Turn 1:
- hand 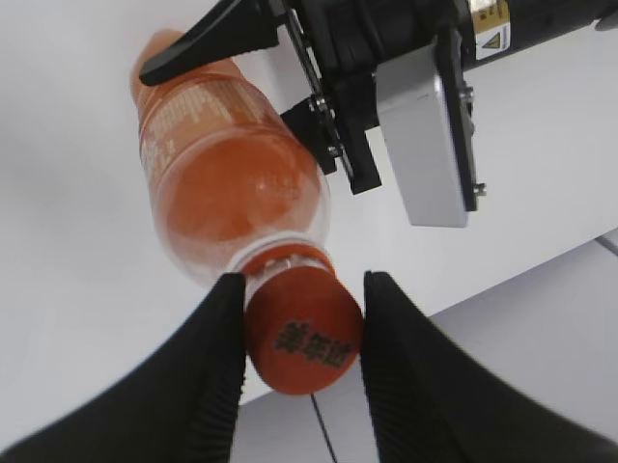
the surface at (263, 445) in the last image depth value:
0.68 metres
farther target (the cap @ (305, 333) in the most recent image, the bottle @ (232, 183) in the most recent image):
The bottle
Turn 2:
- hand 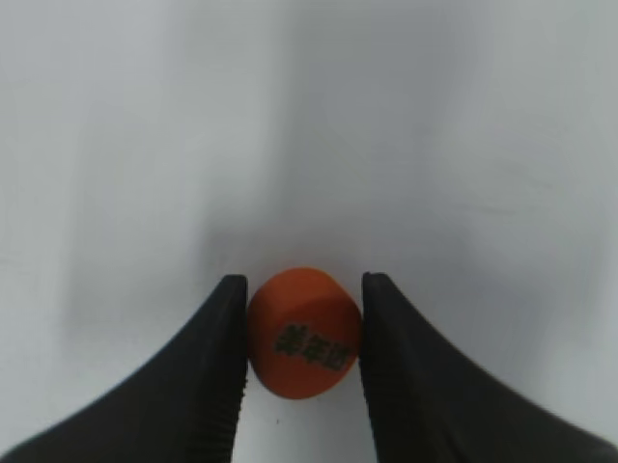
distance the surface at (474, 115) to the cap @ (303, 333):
0.07 metres
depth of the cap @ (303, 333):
0.11 metres
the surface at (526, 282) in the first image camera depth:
0.63 metres
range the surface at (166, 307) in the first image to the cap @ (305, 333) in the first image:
0.33 metres
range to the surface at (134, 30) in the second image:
0.11 metres
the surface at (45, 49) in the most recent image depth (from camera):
0.11 metres
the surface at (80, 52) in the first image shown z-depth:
0.29 metres
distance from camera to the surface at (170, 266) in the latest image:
0.12 metres
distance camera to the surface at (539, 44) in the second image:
0.12 metres
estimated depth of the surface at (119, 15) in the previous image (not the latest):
0.29 metres
